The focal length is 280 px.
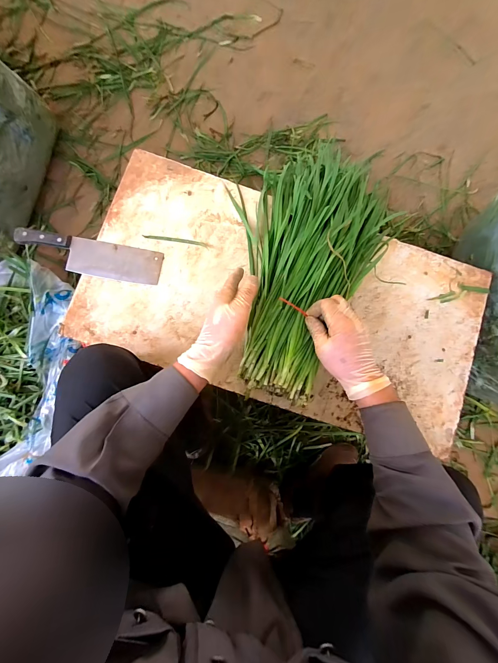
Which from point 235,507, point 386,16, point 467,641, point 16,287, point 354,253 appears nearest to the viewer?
point 467,641

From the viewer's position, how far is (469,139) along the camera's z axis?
3.190 feet

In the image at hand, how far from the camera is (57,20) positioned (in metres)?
0.910

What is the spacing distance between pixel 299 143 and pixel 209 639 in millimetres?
1129

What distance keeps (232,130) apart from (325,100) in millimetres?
329

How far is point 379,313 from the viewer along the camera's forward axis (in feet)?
1.823

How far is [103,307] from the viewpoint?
52.1cm

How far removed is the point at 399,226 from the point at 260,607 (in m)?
1.007

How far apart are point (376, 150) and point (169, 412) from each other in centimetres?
104.7

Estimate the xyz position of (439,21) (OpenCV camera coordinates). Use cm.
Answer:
(67.8, -110.6, 99.1)

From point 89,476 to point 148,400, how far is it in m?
0.094

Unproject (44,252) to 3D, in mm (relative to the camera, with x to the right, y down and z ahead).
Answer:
(-616, -239, 839)

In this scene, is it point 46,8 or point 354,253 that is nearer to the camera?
point 354,253

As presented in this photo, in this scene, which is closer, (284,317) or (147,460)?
(147,460)

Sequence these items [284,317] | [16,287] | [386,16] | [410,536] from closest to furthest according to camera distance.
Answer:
[410,536]
[284,317]
[16,287]
[386,16]

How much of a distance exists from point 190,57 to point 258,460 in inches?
50.67

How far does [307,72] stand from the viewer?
92.7cm

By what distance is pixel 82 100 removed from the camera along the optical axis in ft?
2.931

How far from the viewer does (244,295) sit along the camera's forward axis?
39.2 centimetres

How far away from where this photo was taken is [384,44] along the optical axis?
98.1 cm

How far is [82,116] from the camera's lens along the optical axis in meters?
0.889

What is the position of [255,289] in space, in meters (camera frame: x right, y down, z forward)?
(0.009, -0.061, 0.405)

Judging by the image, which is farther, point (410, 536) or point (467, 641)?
point (410, 536)
